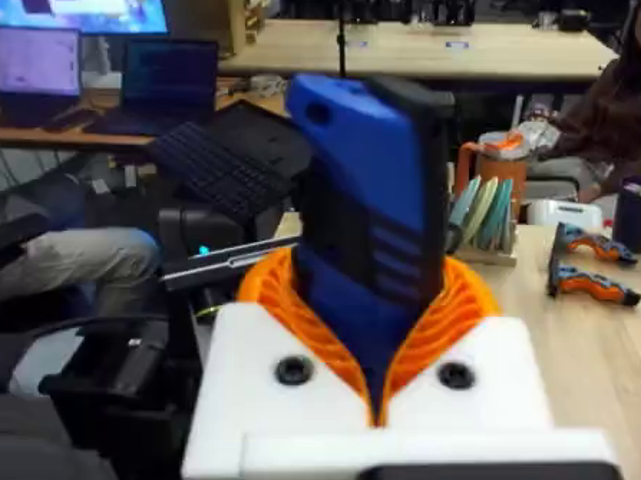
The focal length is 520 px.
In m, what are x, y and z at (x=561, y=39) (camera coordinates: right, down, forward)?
(1.428, -1.194, 2.986)

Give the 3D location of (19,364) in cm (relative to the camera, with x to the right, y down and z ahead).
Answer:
(-19.5, 8.1, 36.0)

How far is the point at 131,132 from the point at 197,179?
67.8cm

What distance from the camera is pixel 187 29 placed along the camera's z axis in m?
2.570

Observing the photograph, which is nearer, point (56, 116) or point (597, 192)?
point (597, 192)

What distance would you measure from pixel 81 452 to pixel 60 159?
242.1 cm

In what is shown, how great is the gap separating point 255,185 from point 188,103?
943 millimetres

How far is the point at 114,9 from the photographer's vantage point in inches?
75.54

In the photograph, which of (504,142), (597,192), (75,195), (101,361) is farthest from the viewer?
(75,195)

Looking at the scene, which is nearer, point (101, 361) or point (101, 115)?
point (101, 361)

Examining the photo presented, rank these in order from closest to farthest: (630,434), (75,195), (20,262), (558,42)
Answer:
(630,434), (20,262), (75,195), (558,42)

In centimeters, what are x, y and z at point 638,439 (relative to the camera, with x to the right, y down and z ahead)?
(32.1, 20.2, 50.5)

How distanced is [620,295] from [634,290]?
51 mm

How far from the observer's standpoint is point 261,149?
44.06 inches

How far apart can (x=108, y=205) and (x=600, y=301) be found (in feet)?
7.016

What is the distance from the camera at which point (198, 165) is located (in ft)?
3.628

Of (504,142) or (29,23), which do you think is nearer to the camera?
(504,142)

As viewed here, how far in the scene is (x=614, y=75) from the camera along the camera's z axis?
1558mm

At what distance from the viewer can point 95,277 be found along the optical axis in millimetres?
1568

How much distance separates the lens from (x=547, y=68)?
8.043 feet

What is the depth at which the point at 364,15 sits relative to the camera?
371.8cm

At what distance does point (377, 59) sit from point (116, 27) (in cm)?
125.9

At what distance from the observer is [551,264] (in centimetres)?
71.2
